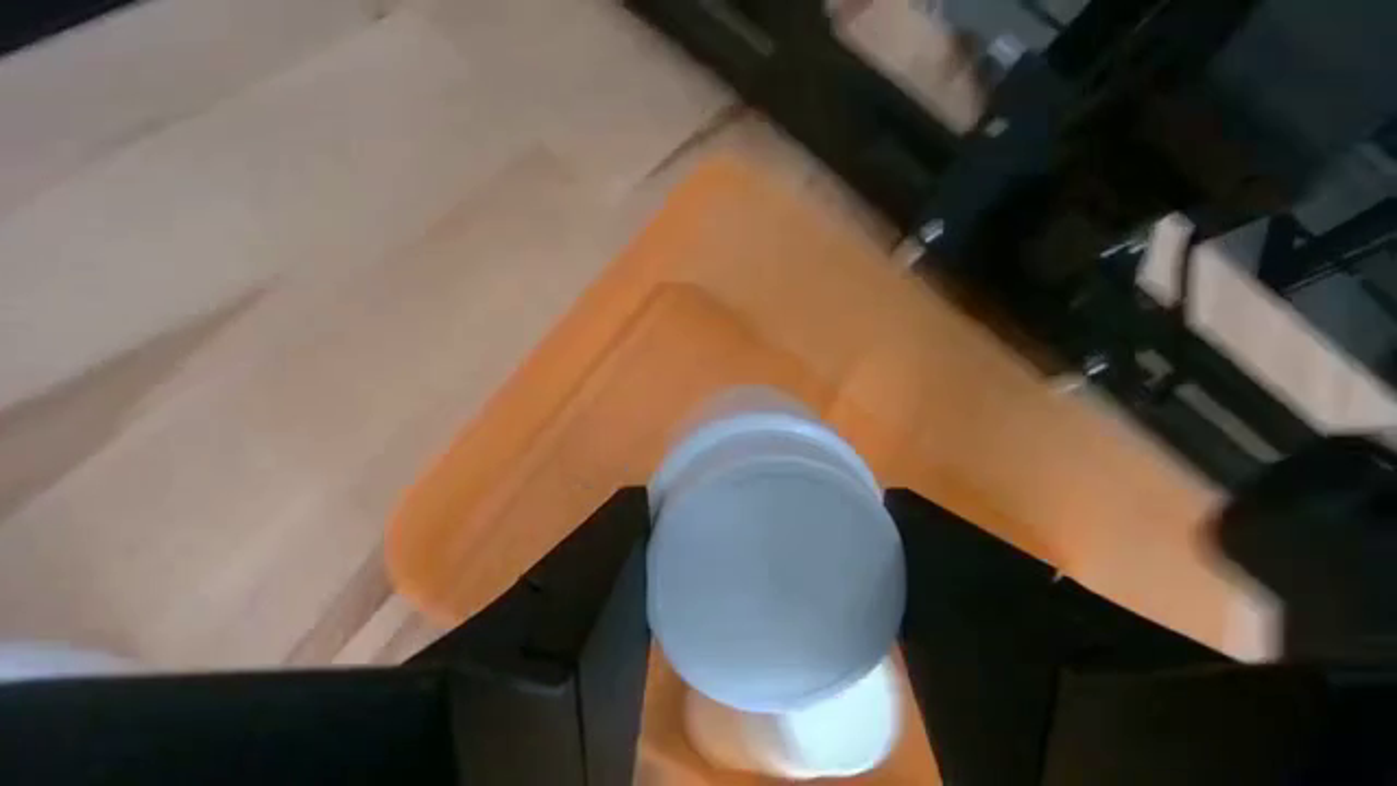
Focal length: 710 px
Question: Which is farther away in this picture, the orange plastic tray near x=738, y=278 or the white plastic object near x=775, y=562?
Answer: orange plastic tray

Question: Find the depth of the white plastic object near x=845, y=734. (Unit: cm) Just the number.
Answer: 17.9

